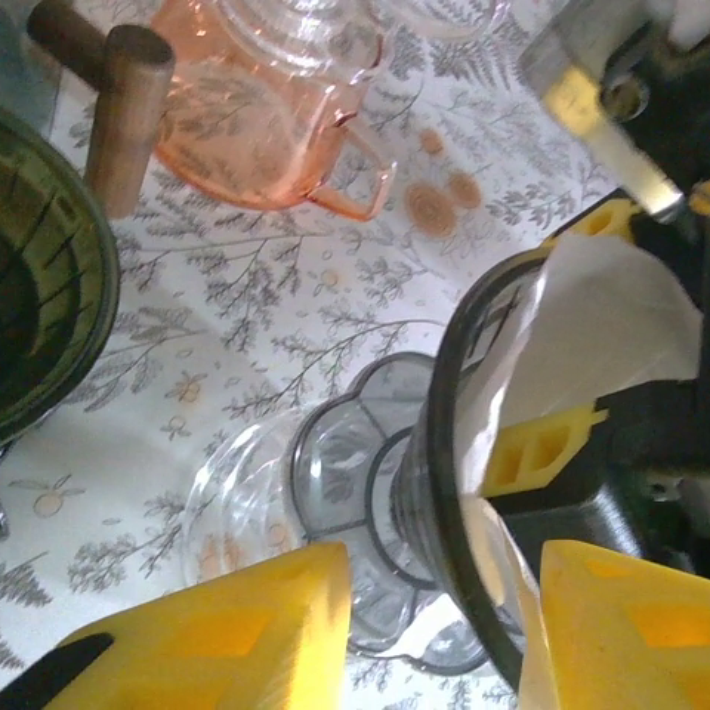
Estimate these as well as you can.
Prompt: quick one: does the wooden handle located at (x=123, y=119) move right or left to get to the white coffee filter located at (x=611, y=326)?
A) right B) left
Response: A

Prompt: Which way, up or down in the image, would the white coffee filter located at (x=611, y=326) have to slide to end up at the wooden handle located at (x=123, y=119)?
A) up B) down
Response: A

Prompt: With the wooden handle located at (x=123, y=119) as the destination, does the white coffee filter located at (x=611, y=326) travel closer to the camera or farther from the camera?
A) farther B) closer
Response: A

